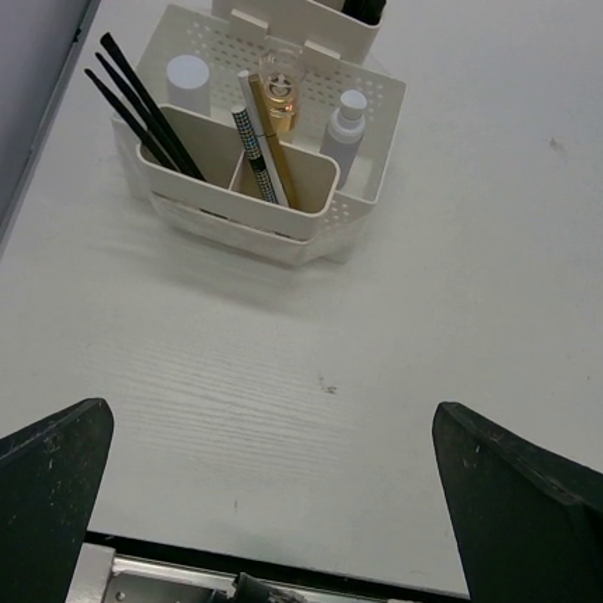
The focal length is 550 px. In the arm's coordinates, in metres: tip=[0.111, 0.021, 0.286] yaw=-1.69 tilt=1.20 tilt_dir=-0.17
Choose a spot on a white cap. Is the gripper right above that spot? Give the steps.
White cap: pixel (188, 70)
Spot straight below the gripper: (236, 479)
Gap right in the picture ≈ -0.047 m
Gap up in the picture ≈ 0.262 m
Picture right, in the arm's axes = (cos(yaw), sin(yaw)) = (cos(-1.69), sin(-1.69)) = (-0.119, -0.993)
Picture up, in the arm's axes = (-sin(yaw), cos(yaw)) = (0.993, -0.119)
Move = gap right * picture right + gap up * picture up = -0.047 * (-0.119, -0.993) + 0.262 * (0.993, -0.119) = (0.266, 0.015) m
Target = tip + move = (0.111, 0.021) + (0.266, 0.015) = (0.377, 0.036) m
Length of the move = sqrt(0.266^2 + 0.015^2) = 0.266 m
Lined up (within 0.02 m)? 0.266 >= 0.02, so no
